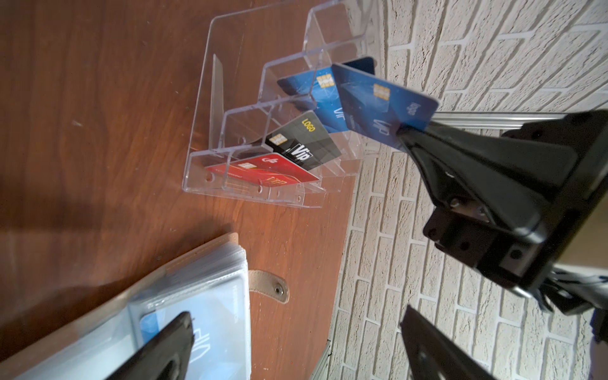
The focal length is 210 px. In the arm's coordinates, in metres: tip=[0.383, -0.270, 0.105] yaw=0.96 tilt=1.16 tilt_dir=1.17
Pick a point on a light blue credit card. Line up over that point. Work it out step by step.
Light blue credit card: at (213, 326)
Spot straight below the gripper: (194, 278)
Error right in the picture ~ 0.003 m
Error up in the picture ~ -0.032 m
Picture right, in the arm's axes = (cos(yaw), sin(yaw)) = (cos(0.96), sin(0.96)) = (0.574, 0.819)
Picture up, in the arm's axes = (-sin(yaw), cos(yaw)) = (-0.819, 0.574)
Move = error right * picture right + error up * picture up = 0.003 * (0.574, 0.819) + (-0.032) * (-0.819, 0.574) = (0.028, -0.016) m
Goal = tip + move = (0.383, -0.270) + (0.028, -0.016) = (0.411, -0.286) m
Length of the move = sqrt(0.028**2 + (-0.016)**2) = 0.032 m
Lined up to begin with (within 0.02 m)? 0.032 >= 0.02, so no
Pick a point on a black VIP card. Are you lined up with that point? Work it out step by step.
Black VIP card: at (306, 144)
Spot straight below the gripper: (194, 278)
Error right in the picture ~ 0.071 m
Error up in the picture ~ 0.067 m
Picture right, in the arm's axes = (cos(yaw), sin(yaw)) = (cos(0.96), sin(0.96)) = (0.574, 0.819)
Picture up, in the arm's axes = (-sin(yaw), cos(yaw)) = (-0.819, 0.574)
Move = error right * picture right + error up * picture up = 0.071 * (0.574, 0.819) + 0.067 * (-0.819, 0.574) = (-0.014, 0.097) m
Goal = tip + move = (0.383, -0.270) + (-0.014, 0.097) = (0.369, -0.173) m
Length of the move = sqrt((-0.014)**2 + 0.097**2) = 0.098 m
Lined up (within 0.02 m)? 0.098 >= 0.02, so no
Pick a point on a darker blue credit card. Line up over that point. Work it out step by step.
Darker blue credit card: at (385, 104)
Spot straight below the gripper: (194, 278)
Error right in the picture ~ 0.079 m
Error up in the picture ~ 0.089 m
Picture right, in the arm's axes = (cos(yaw), sin(yaw)) = (cos(0.96), sin(0.96)) = (0.574, 0.819)
Picture up, in the arm's axes = (-sin(yaw), cos(yaw)) = (-0.819, 0.574)
Move = error right * picture right + error up * picture up = 0.079 * (0.574, 0.819) + 0.089 * (-0.819, 0.574) = (-0.028, 0.116) m
Goal = tip + move = (0.383, -0.270) + (-0.028, 0.116) = (0.355, -0.154) m
Length of the move = sqrt((-0.028)**2 + 0.116**2) = 0.119 m
Lined up to begin with (within 0.02 m)? 0.119 >= 0.02, so no
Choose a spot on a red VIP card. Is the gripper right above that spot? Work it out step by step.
Red VIP card: at (263, 167)
Spot straight below the gripper: (194, 278)
Error right in the picture ~ 0.055 m
Error up in the picture ~ 0.052 m
Picture right, in the arm's axes = (cos(yaw), sin(yaw)) = (cos(0.96), sin(0.96)) = (0.574, 0.819)
Picture up, in the arm's axes = (-sin(yaw), cos(yaw)) = (-0.819, 0.574)
Move = error right * picture right + error up * picture up = 0.055 * (0.574, 0.819) + 0.052 * (-0.819, 0.574) = (-0.011, 0.075) m
Goal = tip + move = (0.383, -0.270) + (-0.011, 0.075) = (0.372, -0.195) m
Length of the move = sqrt((-0.011)**2 + 0.075**2) = 0.076 m
Lined up (within 0.02 m)? 0.076 >= 0.02, so no
